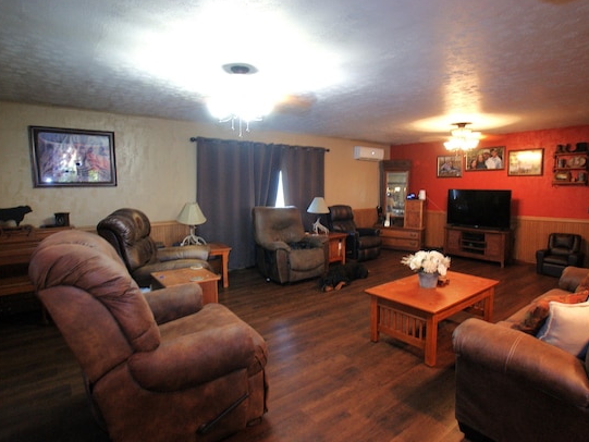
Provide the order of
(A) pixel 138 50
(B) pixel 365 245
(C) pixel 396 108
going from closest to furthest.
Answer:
1. (A) pixel 138 50
2. (C) pixel 396 108
3. (B) pixel 365 245

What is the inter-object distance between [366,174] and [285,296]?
13.6 ft

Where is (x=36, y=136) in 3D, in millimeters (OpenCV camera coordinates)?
(-2928, -963, 4105)

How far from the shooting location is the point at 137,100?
3.83m

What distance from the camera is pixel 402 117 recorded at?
4555 mm

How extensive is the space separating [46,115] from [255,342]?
3928mm

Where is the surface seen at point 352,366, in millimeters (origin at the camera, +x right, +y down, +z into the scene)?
(451, 1119, 2615)

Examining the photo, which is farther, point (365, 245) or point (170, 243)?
point (365, 245)

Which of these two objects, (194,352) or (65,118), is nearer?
(194,352)

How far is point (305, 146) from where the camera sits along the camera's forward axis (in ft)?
20.6

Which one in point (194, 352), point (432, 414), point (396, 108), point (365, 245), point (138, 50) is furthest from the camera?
point (365, 245)

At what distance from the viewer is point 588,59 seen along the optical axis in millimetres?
2359

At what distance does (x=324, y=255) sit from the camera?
16.9 ft

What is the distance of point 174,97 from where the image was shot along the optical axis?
368 cm

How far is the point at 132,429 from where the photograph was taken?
64.8 inches

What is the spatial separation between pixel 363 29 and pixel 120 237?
296 centimetres

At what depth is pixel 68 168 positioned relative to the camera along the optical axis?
4.33m

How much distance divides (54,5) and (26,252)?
2.67m

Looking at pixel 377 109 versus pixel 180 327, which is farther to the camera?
pixel 377 109

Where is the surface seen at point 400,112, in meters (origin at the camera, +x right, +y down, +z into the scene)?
(1.35, -1.38, 4.28)

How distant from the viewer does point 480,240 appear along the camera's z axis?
596 centimetres

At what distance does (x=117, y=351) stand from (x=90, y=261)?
16.8 inches

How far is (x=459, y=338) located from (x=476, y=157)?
18.4 ft
